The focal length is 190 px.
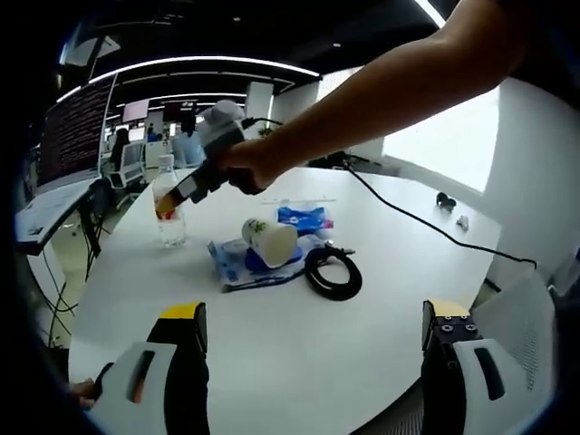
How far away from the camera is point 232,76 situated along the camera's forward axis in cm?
413.5

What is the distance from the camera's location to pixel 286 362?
0.575ft

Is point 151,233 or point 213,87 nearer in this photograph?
point 151,233

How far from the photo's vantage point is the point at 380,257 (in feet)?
1.325

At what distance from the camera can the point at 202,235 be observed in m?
0.372

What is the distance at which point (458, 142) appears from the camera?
1738mm

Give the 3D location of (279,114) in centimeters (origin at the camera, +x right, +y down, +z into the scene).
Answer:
(-98.6, -375.2, 581.0)

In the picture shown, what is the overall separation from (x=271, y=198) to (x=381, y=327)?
51.2 centimetres

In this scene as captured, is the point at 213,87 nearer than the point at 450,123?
No

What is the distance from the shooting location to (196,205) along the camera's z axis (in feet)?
1.644

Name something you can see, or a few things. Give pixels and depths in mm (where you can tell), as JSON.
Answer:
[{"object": "big white table", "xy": [271, 344], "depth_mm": 193}, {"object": "tipped white cup", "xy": [271, 242], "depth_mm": 289}, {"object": "blue packet", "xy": [236, 265], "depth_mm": 302}, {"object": "coiled black cable", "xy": [334, 274]}]

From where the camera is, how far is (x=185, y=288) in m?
0.237

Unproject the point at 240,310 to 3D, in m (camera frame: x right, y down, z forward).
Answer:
(-0.092, 0.119, 0.231)

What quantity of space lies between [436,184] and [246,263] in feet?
8.595

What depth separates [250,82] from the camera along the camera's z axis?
4.574 metres

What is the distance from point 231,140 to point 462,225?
0.995m

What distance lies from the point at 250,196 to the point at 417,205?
32.04 inches

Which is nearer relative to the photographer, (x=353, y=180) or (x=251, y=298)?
(x=251, y=298)
